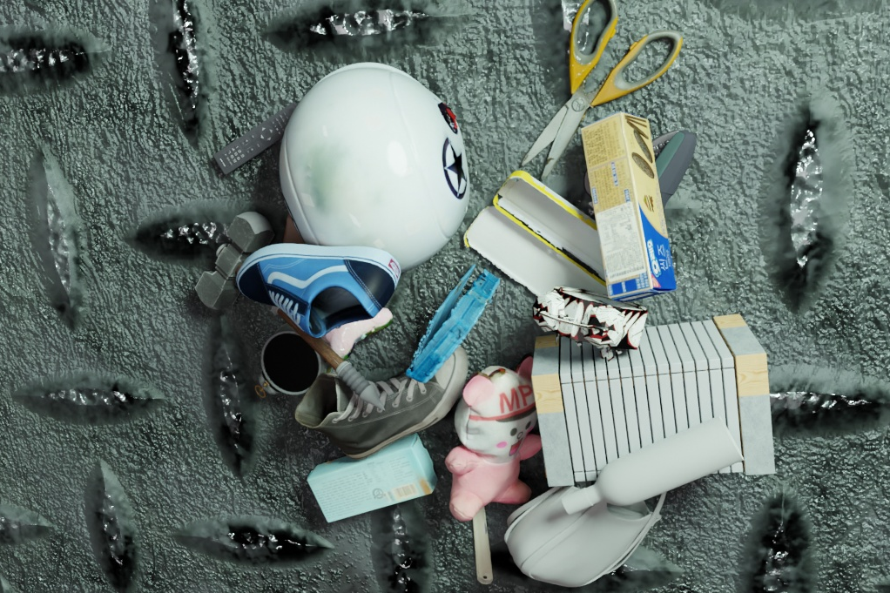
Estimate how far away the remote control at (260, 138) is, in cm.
105.8
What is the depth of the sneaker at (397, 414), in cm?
105.8
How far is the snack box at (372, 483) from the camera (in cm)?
114.7
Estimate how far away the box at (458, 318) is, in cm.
95.3
